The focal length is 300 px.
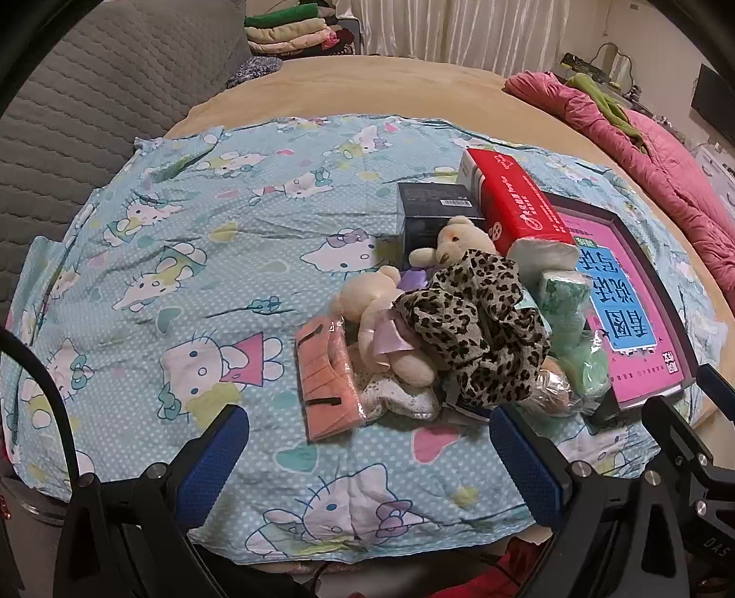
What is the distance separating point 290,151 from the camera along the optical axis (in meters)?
0.445

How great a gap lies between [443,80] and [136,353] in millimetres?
1241

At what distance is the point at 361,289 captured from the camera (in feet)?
0.725

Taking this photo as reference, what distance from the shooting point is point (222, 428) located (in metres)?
0.086

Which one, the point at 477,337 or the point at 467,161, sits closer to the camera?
the point at 477,337

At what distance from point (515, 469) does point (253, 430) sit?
6.98 inches

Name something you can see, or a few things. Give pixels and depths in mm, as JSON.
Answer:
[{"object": "cartoon-print sheet", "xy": [181, 274], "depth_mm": 284}, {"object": "leopard-print scarf", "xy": [475, 322], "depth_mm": 169}, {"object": "peach packet", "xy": [325, 379], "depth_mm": 191}]

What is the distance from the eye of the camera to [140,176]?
0.372 meters

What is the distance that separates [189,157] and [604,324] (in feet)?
2.162

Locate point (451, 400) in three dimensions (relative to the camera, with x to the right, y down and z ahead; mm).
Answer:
(57, 69, 187)

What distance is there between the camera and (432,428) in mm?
191

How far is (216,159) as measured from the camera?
0.433 m

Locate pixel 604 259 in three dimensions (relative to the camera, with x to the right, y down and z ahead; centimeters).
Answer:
(33.2, -6.3, 31.5)

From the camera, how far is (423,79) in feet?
2.817

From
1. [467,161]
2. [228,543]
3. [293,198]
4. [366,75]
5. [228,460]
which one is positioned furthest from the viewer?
[366,75]

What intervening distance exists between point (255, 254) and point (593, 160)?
0.861 metres

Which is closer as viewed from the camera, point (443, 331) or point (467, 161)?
point (443, 331)

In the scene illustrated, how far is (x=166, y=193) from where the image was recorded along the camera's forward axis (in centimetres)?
36.2
